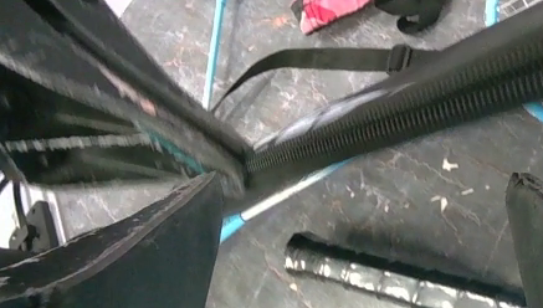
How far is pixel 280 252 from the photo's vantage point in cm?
41.2

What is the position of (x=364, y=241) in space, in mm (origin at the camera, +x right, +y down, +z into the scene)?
(63, 59, 360)

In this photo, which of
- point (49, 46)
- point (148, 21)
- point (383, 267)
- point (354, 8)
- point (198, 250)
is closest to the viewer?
point (198, 250)

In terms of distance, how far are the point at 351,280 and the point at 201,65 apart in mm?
313

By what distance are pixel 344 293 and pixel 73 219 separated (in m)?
0.381

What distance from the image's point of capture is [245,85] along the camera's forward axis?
49.7cm

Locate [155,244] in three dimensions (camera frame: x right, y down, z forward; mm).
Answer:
(-21, 17, 110)

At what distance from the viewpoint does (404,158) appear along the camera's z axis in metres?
0.355

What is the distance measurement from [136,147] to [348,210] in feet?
0.689

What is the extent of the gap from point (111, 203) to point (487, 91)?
1.718 feet

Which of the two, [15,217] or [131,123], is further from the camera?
[15,217]

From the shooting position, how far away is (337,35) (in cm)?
43.2

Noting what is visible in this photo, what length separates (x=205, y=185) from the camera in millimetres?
140

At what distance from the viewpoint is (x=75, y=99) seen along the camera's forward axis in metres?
0.190

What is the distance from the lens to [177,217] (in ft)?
0.395

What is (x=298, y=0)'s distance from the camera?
0.437 metres

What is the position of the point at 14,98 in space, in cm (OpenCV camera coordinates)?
(-8.3, -1.9, 19.5)

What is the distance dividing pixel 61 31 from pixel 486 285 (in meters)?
0.215

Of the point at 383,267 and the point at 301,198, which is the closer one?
the point at 383,267

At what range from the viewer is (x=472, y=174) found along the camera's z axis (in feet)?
1.041

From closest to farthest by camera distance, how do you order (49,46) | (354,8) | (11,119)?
(49,46), (11,119), (354,8)

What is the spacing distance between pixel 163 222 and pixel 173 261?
10mm

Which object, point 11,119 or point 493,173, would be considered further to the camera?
point 493,173
